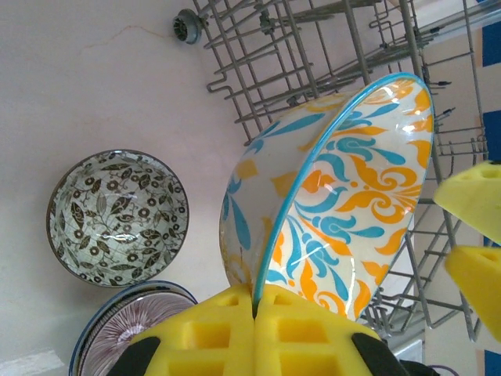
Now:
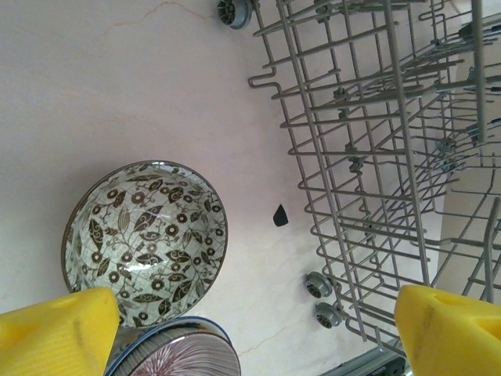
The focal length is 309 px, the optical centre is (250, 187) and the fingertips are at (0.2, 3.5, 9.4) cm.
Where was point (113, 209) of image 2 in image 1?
[91, 195]
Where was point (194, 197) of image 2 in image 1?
[159, 182]
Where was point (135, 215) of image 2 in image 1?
[111, 200]
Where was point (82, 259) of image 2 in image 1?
[65, 233]
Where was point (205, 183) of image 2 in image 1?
[166, 168]
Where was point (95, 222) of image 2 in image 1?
[76, 204]
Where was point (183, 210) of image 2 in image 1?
[152, 195]
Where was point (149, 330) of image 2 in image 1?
[122, 290]
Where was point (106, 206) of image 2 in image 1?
[84, 191]
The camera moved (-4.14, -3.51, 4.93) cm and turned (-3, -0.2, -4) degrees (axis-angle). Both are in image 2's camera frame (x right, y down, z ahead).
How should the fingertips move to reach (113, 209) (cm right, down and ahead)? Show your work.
Match in image 1: (91, 195)
Lens distortion: small
Without the rotation = (91, 195) rotated by (3, 0.2, 4) degrees = (93, 168)
Parallax in y = 168 - 209 = -41 px
Pixels from centre = 168 - 187 = -19 px
Depth = (focal length * move down - pixels from centre * move ahead) / parallax = (309 * (-3.51) - (-19) * 4.93) / (-41) = (-1084.59 - (-93.67)) / (-41) = -990.92 / (-41) = 24.2 cm
Right of the camera ~ -10.9 cm
Down from the camera ~ 1.7 cm
From the fingertips = (right, down, depth) - fingertips = (-10.9, 1.7, 24.2) - (0.2, 3.5, 9.4) = (-11.1, -1.8, 14.8) cm
Would the fingertips close on that exact spot? no
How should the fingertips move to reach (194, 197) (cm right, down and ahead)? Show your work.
Match in image 1: (159, 182)
Lens distortion: small
Without the rotation = (159, 182) rotated by (3, 0.2, 4) degrees = (161, 159)
Parallax in y = 159 - 197 = -38 px
Pixels from centre = 159 - 187 = -28 px
Depth = (focal length * move down - pixels from centre * move ahead) / parallax = (309 * (-3.51) - (-28) * 4.93) / (-38) = (-1084.59 - (-138.04)) / (-38) = -946.55 / (-38) = 24.9 cm
Right of the camera = (x - centre x) * depth / focal length = (194 - 250) * 24.9 / 309 = -4.5 cm
Down from the camera = (y - centre y) * depth / focal length = (197 - 187) * 24.9 / 309 = 0.8 cm
From the fingertips = (right, down, depth) - fingertips = (-4.5, 0.8, 24.9) - (0.2, 3.5, 9.4) = (-4.7, -2.7, 15.5) cm
Would the fingertips close on that exact spot? no
